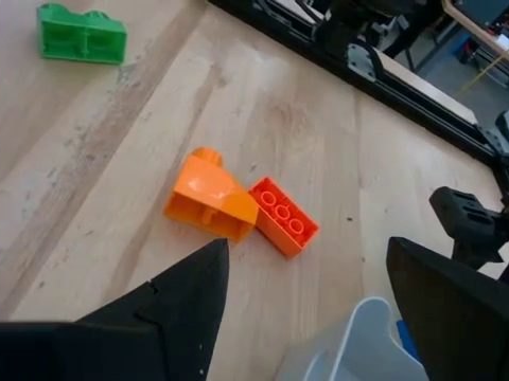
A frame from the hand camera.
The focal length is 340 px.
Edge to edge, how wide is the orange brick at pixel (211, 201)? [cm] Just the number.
6.3

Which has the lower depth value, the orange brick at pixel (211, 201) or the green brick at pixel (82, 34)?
orange brick

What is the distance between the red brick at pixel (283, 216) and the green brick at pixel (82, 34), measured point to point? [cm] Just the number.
22.3

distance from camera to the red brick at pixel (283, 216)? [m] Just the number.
0.285

